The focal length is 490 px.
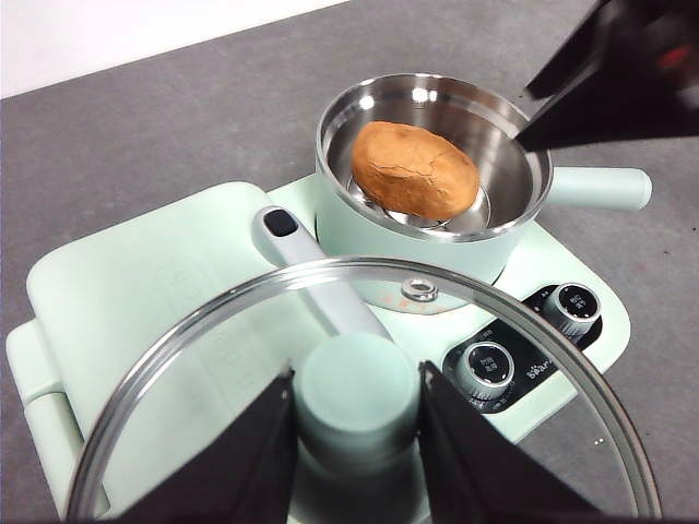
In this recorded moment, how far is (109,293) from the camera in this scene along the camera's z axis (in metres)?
0.306

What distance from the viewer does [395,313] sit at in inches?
13.70

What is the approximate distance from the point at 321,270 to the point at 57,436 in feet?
0.631

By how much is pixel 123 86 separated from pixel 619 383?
0.577 metres

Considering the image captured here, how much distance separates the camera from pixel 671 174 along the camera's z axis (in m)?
0.547

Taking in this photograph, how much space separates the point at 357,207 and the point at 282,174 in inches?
8.91

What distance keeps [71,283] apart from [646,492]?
1.025 feet

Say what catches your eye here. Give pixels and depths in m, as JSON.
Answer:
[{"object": "potato", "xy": [415, 168], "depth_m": 0.328}]

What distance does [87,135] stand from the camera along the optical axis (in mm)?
510

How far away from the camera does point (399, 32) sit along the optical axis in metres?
0.672

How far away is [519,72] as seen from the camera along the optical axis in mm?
638

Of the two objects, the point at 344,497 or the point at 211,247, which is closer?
the point at 344,497

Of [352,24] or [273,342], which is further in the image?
[352,24]

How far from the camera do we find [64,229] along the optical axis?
43.8 centimetres

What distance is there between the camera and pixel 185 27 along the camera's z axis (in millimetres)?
603

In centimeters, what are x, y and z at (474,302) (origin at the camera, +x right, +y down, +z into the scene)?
(4.3, 1.5, 18.3)

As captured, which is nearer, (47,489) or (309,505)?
(309,505)

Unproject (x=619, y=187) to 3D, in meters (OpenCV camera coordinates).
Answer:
(0.187, -0.054, 0.355)
